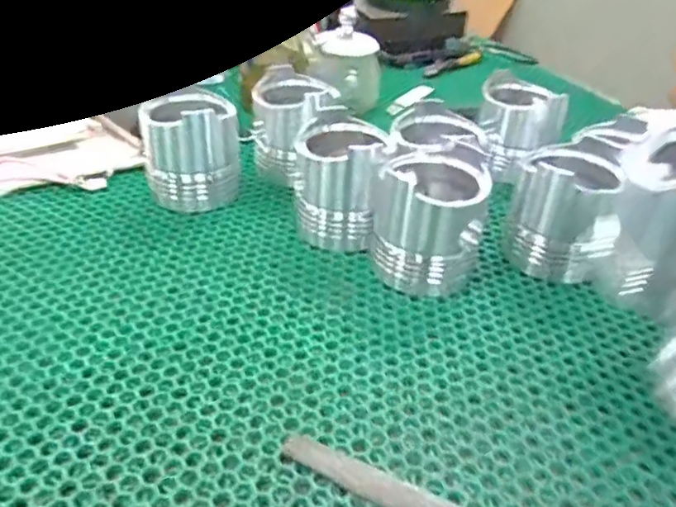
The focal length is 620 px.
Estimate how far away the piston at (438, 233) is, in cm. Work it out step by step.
Endpoints: (428, 153), (429, 297)
Real size ≈ 11.6 cm
Size in the image = √((429 − 428)² + (297 − 153)²) = 144 px
Depth = focal length × real size ÷ size in the image = 620 × 11.6 ÷ 144 = 49.9 cm
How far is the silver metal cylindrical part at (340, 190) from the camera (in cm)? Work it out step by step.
Endpoints: (346, 112), (320, 248)
Real size ≈ 12.0 cm
Size in the image = √((346 − 320)² + (248 − 112)²) = 138 px
Depth = focal length × real size ÷ size in the image = 620 × 12.0 ÷ 138 = 53.9 cm
